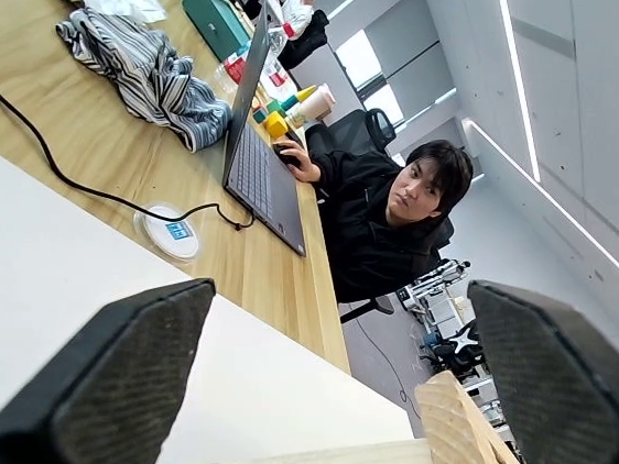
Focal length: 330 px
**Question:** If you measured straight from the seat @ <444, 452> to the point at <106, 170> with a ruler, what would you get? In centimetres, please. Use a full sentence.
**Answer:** From the seat @ <444, 452> to the point at <106, 170> it is 43.3cm.

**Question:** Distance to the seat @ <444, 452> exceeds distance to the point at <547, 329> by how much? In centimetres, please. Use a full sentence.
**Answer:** The distance from the camera to the seat @ <444, 452> exceeds that to the point at <547, 329> by 7.4cm.

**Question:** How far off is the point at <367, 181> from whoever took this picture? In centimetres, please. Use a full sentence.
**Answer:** Looking through the camera, the point at <367, 181> is about 109.9cm away.

